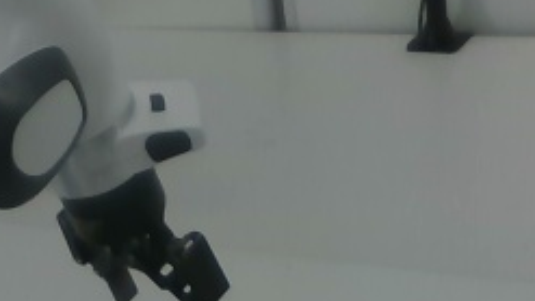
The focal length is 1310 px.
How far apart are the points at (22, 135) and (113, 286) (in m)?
0.288
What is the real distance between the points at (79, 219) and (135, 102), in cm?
9.9
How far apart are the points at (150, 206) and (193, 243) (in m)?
0.042
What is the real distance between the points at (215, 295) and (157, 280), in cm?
4.7
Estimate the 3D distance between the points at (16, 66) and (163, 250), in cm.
21.8
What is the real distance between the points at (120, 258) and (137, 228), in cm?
6.9
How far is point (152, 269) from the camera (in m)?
1.011
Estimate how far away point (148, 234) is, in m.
0.986
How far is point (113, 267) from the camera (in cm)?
108.9
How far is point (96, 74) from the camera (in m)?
0.893
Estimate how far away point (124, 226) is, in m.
0.973
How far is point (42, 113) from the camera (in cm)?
83.3
